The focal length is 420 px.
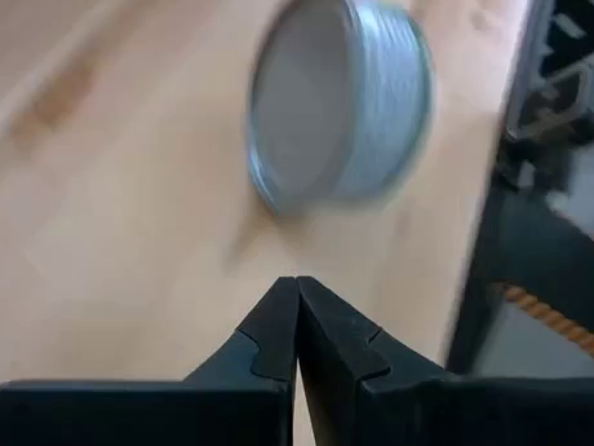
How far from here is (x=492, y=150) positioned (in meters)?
0.288

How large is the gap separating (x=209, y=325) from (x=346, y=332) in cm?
10.9

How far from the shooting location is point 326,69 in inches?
5.76

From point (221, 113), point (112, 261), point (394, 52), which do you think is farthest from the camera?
point (221, 113)

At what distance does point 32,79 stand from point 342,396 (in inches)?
6.79

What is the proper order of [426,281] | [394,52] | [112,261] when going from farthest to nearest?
[426,281] > [112,261] > [394,52]

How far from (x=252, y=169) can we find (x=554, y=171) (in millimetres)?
178

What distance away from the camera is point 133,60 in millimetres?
185

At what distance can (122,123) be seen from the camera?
0.175m

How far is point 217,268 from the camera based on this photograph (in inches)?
7.02

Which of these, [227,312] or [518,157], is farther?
[518,157]

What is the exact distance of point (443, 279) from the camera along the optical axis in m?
0.237

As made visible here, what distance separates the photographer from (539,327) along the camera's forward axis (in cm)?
26.1

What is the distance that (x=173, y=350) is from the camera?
16.1cm

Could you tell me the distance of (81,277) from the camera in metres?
0.152

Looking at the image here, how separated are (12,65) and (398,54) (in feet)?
0.490

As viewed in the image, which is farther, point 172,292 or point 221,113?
point 221,113

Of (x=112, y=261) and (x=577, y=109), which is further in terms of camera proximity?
(x=577, y=109)

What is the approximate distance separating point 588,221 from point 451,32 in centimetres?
204.9

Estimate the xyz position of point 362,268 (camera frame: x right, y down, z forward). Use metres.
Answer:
(0.032, 0.023, 0.214)

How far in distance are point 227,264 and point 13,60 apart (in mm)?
122

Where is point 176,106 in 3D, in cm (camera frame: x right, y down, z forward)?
(-5.6, -5.4, 18.9)

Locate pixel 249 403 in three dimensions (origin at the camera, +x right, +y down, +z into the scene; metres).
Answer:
(-0.004, 0.015, 0.035)
